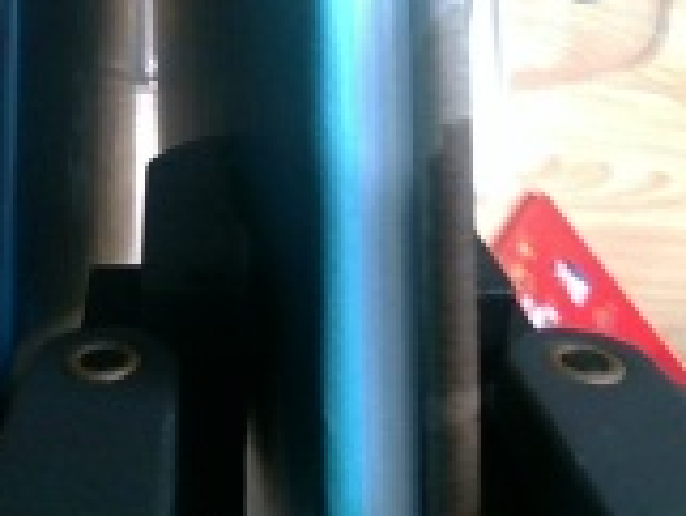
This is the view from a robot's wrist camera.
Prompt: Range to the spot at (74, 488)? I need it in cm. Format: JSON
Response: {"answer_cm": 6.1}

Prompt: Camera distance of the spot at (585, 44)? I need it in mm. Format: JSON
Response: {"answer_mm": 399}

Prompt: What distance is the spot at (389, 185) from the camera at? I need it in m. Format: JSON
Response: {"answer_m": 0.065}

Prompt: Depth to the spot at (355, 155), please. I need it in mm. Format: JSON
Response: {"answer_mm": 64}

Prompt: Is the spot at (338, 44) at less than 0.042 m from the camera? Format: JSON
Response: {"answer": false}

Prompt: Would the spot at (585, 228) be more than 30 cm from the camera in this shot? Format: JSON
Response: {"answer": true}

